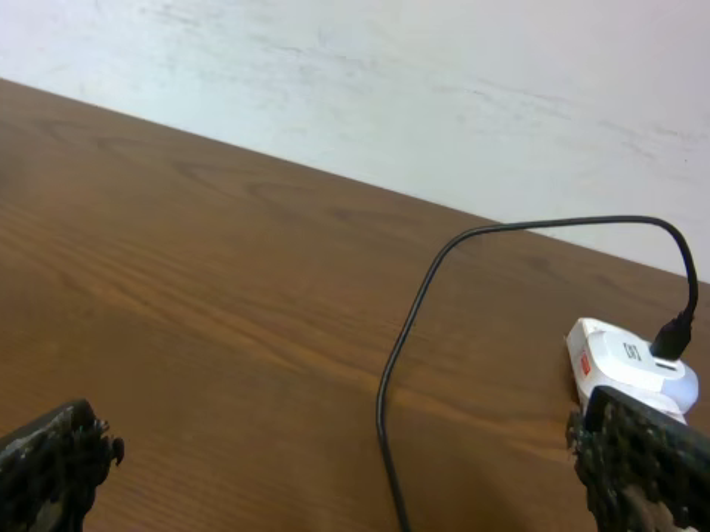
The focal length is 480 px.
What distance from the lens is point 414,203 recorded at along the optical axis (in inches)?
23.47

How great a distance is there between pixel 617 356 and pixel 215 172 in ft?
1.47

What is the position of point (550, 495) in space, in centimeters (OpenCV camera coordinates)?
(11.4, 13.5, 28.6)

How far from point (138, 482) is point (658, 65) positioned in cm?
58.4

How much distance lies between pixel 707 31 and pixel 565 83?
0.13 m

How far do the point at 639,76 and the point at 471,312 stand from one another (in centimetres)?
31.5

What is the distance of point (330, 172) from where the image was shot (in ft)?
2.07

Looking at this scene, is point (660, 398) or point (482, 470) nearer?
point (482, 470)

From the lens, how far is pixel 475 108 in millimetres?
554

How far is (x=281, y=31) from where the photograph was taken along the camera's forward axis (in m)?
0.56

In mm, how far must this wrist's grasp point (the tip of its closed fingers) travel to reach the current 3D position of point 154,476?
198

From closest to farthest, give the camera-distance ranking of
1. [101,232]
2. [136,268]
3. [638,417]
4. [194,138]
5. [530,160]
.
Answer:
[638,417] < [136,268] < [101,232] < [530,160] < [194,138]

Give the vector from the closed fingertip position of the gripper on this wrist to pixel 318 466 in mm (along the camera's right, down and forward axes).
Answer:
(-16, 79, 177)

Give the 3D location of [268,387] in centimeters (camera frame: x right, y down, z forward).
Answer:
(-5.7, 8.0, 31.1)

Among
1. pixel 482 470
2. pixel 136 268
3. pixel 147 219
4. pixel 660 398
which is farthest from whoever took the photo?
pixel 147 219

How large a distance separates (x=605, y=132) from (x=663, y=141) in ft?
0.19

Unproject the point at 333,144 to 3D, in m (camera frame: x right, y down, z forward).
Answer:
(-0.028, -0.155, 0.611)

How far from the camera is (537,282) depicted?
488 mm

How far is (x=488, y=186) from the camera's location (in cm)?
59.8

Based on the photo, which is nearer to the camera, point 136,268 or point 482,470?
point 482,470

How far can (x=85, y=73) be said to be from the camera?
63.3 cm

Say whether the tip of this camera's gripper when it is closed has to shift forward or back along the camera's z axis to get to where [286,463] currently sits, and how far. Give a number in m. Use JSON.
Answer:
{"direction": "forward", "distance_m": 0.174}

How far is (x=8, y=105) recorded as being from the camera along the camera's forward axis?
613 millimetres

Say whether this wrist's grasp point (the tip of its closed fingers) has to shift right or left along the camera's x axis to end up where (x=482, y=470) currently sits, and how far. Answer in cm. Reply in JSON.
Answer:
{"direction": "right", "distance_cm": 8.2}

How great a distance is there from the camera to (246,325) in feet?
1.17

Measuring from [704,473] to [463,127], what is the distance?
542 millimetres

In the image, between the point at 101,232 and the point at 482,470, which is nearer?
the point at 482,470
